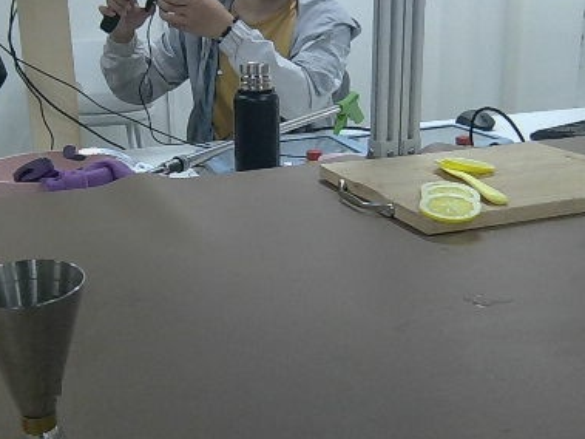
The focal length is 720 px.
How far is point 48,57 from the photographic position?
4.422 ft

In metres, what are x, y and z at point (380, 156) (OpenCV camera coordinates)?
(0.117, -0.083, 0.961)

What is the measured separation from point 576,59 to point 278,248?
2316 millimetres

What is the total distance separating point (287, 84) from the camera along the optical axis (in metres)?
1.532

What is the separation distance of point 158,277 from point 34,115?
2.958ft

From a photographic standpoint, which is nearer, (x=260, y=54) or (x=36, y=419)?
(x=36, y=419)

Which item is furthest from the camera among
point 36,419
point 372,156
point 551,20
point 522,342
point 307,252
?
point 551,20

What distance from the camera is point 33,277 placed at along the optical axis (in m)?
0.303

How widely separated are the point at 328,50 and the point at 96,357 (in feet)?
4.295

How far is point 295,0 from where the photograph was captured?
1.708 m

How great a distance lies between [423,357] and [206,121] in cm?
144.3

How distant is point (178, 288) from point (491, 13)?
2635mm

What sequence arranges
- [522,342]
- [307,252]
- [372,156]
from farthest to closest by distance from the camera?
[372,156]
[307,252]
[522,342]

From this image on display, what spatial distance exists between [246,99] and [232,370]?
657mm

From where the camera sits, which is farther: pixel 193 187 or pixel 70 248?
pixel 193 187

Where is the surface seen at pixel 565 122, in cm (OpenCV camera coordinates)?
(66.0, -23.4, 177.2)

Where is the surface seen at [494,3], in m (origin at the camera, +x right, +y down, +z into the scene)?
(0.801, -0.856, 2.874)

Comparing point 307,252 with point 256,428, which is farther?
point 307,252

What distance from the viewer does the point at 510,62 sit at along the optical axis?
2.892 metres

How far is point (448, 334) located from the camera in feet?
1.623

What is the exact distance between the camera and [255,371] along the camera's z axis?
0.446m

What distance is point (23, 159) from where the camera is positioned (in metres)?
1.057

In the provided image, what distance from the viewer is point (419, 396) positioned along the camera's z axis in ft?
1.380
